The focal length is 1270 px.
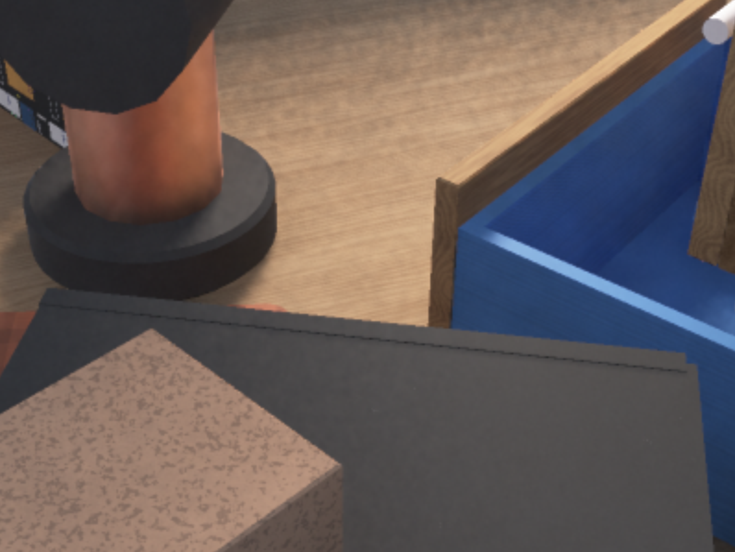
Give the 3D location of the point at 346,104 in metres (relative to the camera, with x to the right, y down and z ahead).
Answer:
(-0.015, -0.117, 0.867)

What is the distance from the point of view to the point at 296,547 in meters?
0.30

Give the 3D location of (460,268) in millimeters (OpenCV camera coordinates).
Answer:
(42, -3, 574)

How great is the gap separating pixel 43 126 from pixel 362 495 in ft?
1.73

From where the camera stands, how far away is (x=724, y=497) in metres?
0.54

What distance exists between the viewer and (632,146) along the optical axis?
66.8 centimetres

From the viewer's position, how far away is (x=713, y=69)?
721 millimetres

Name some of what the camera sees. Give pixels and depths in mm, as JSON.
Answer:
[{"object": "box", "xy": [108, 551], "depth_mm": 273}]

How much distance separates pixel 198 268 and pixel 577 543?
36.9 centimetres

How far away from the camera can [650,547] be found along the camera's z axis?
35.0cm

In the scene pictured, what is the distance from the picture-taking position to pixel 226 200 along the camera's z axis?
2.325 feet

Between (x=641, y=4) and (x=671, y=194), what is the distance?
302 mm

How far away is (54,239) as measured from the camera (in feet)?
2.23

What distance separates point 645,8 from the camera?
3.254 feet
